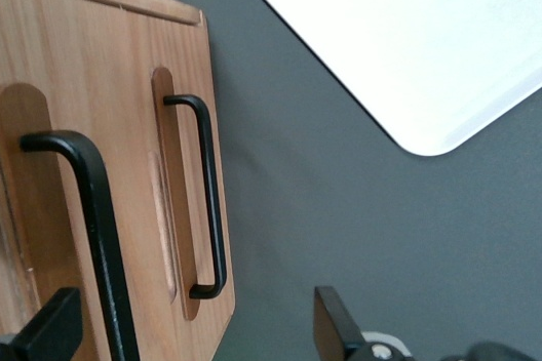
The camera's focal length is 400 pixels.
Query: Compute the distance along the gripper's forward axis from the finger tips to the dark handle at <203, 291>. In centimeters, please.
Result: around 16.5 cm
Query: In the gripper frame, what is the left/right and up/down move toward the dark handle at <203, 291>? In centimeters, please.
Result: left: 0.3 cm, down: 8.0 cm
